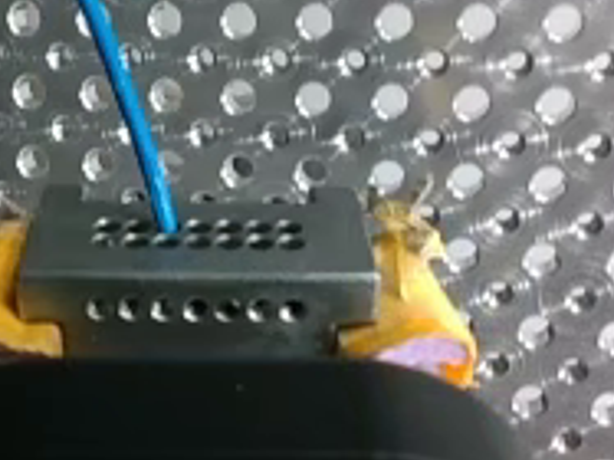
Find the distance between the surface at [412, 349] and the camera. Roughly 12.1 cm.
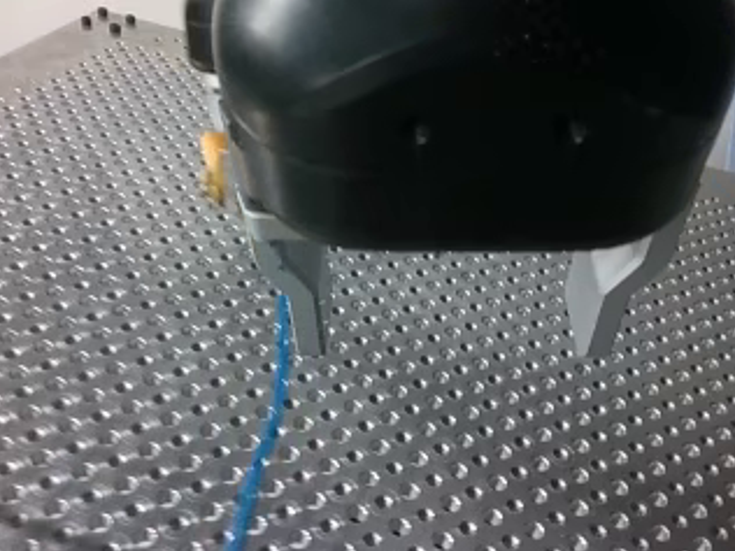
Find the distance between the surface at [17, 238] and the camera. Roughly 43.7 cm.
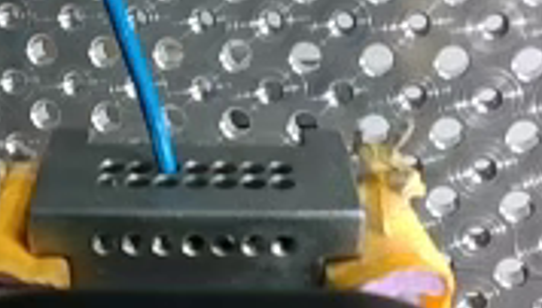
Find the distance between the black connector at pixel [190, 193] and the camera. Roughly 12.2 cm.
